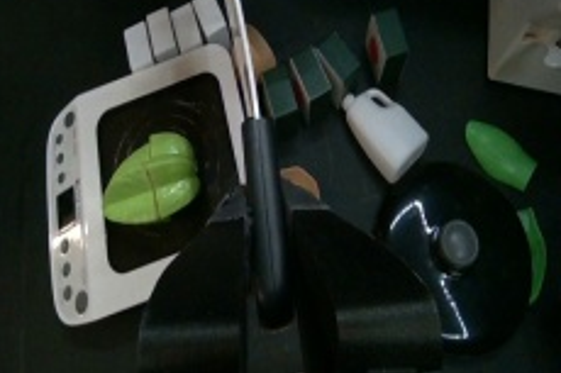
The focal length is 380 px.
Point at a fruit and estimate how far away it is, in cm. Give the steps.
Location: (152, 176)
Edges: (126, 159), (177, 210)
Size in the image = sqrt((177 - 126)^2 + (210 - 159)^2) = 72 px
Actual size: about 5.0 cm
Depth = focal length * actual size / size in the image = 380 * 5.0 / 72 = 26.4 cm
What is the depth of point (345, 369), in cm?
7.2
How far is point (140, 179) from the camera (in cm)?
27.7
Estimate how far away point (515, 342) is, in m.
0.28
